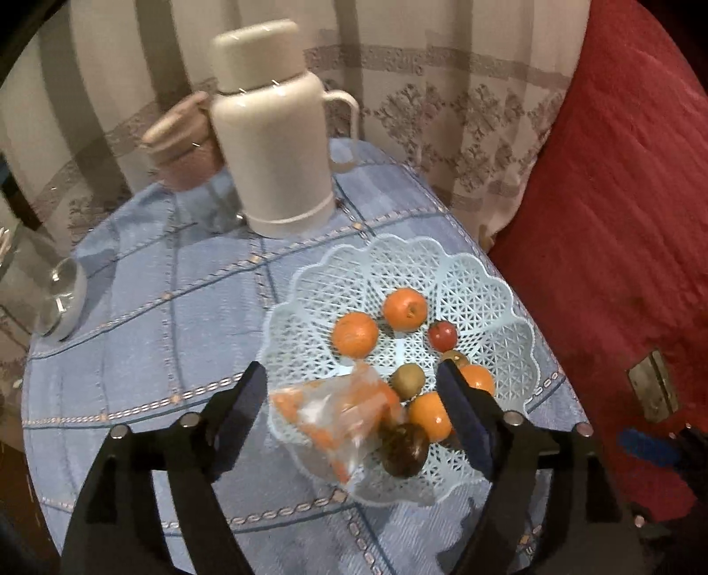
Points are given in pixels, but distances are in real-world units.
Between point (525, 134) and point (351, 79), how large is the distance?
0.523 m

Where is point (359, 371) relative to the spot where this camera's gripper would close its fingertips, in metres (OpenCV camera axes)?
(0.006, 0.025, 0.067)

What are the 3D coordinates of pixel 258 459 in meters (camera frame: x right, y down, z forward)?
(-0.080, 0.144, 0.191)

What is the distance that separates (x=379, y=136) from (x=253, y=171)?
1.117ft

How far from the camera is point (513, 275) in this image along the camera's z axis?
972 millimetres

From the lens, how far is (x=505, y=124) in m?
0.556

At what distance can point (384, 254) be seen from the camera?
248 mm

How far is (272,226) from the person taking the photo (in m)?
0.309

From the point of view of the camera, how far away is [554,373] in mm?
219

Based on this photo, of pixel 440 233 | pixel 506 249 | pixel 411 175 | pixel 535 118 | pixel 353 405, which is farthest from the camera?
pixel 506 249

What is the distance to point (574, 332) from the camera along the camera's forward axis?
0.720 metres

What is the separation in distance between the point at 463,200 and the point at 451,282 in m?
0.555

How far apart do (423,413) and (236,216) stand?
0.332m

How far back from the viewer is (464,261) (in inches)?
9.08

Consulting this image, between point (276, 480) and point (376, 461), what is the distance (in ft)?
0.290

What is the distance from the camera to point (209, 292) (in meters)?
0.279

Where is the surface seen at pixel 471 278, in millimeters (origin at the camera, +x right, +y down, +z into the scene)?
(110, -11, 232)

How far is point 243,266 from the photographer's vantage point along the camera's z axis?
29.7 cm

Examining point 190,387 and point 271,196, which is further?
point 271,196

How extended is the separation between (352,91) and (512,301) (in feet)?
1.535

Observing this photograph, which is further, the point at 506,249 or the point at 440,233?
the point at 506,249

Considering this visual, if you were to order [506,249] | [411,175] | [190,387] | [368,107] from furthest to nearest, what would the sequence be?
[506,249] > [368,107] > [411,175] > [190,387]

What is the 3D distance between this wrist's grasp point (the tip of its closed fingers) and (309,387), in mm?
64

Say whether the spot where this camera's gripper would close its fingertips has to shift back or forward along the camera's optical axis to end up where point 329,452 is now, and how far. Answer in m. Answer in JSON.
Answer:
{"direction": "forward", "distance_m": 0.024}

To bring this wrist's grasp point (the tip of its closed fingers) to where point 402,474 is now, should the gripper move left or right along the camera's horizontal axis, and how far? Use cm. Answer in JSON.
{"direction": "right", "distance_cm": 3.4}

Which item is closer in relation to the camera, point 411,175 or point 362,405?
point 362,405

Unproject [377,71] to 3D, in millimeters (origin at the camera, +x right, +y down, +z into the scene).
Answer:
(45, -389, 366)
